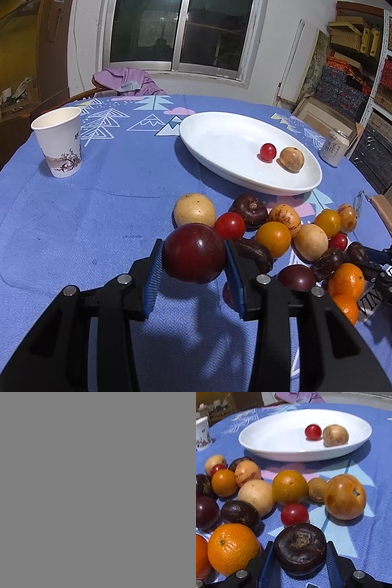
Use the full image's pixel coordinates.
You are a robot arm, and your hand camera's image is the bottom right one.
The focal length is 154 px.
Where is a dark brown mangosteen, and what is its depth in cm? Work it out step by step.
Location: (300, 548)
Opposite edges: (275, 557), (326, 540)
Span in the image = √((326 - 275)² + (557 - 540)²) = 54 px
True span ≈ 4.1 cm
Depth = focal length × true span / span in the image = 154 × 4.1 / 54 = 11.7 cm
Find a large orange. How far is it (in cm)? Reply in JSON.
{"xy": [233, 548], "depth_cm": 10.2}
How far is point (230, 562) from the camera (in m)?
0.10
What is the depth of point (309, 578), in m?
0.12
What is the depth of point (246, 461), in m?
0.19
